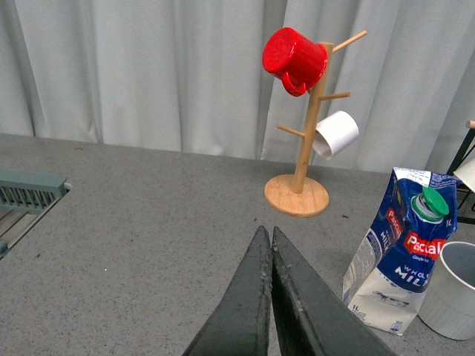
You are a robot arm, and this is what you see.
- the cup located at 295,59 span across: 3.6 inches
